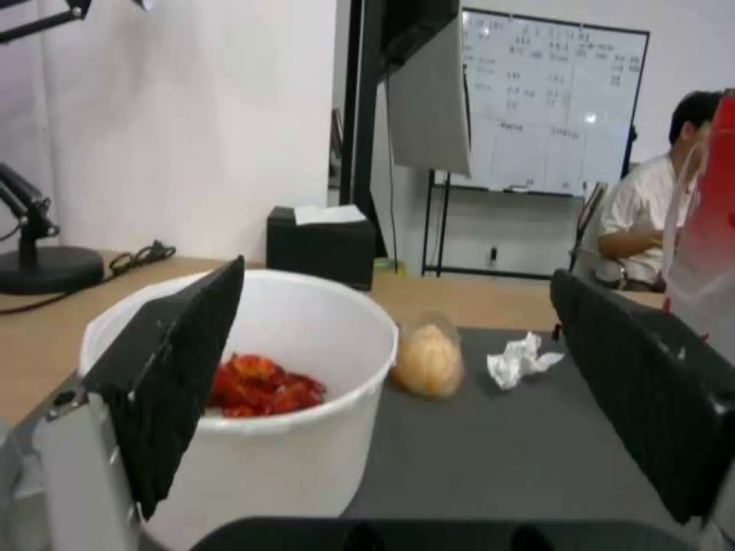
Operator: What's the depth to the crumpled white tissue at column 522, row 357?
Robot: Around 0.454 metres.
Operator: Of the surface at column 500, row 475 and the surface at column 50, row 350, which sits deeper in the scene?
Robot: The surface at column 50, row 350.
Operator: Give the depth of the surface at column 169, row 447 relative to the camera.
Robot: Around 0.082 metres.
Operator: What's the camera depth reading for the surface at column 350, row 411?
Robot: Around 0.223 metres.
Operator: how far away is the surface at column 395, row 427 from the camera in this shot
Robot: Around 0.359 metres.
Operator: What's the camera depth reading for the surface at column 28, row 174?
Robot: Around 0.746 metres.
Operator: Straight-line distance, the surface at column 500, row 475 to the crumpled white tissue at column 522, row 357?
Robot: Around 0.164 metres.
